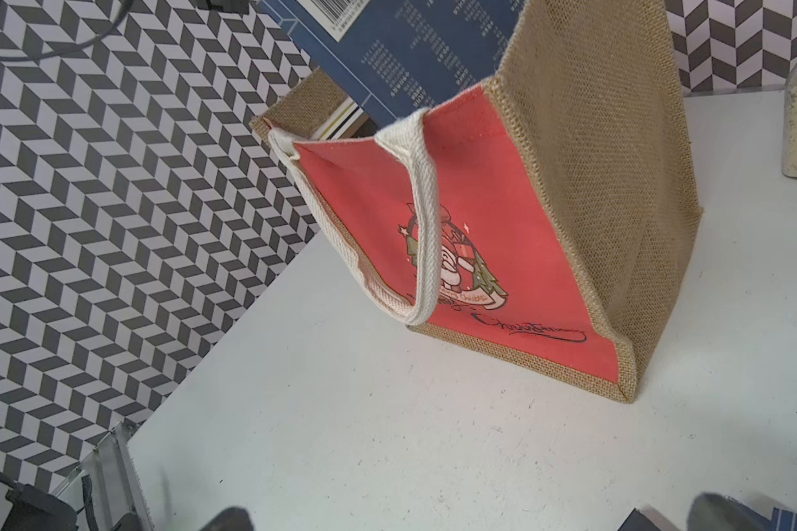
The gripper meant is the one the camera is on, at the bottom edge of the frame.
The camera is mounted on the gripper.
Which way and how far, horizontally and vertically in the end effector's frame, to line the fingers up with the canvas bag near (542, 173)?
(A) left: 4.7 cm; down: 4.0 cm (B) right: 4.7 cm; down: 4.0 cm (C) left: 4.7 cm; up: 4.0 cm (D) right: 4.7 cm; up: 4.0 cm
D
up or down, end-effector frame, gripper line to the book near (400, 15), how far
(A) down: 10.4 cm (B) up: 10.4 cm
B
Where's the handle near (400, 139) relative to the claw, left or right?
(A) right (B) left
B
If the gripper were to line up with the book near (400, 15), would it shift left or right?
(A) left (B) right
A
